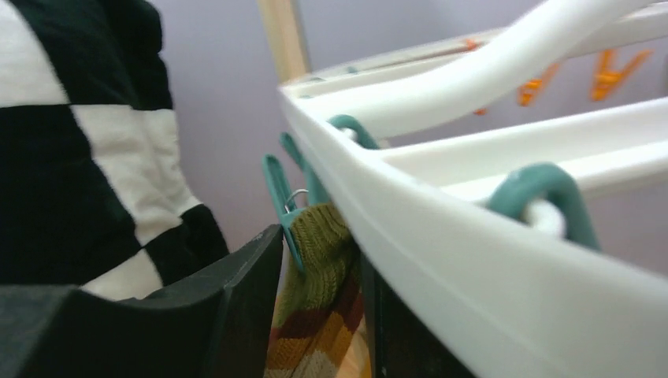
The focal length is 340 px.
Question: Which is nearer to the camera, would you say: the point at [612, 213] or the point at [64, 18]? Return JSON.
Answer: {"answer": "point at [64, 18]"}

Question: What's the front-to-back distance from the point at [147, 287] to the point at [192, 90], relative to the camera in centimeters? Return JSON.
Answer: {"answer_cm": 20.7}

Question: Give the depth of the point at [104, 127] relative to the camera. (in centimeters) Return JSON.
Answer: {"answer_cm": 31.1}

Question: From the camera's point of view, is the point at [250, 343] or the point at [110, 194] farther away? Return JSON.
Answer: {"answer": "point at [110, 194]"}

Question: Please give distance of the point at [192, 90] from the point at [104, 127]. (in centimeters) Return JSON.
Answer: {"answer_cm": 23.2}

